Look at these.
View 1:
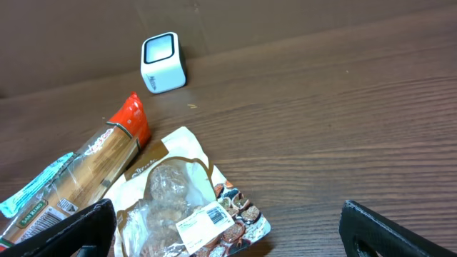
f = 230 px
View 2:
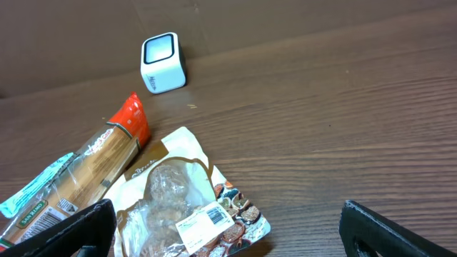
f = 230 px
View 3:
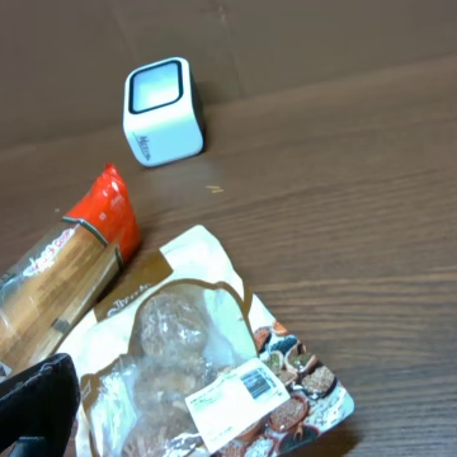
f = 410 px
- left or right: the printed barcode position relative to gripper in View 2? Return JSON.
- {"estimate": "left"}
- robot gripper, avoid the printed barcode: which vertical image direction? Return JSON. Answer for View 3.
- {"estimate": "up"}
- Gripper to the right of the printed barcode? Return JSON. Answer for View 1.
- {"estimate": true}
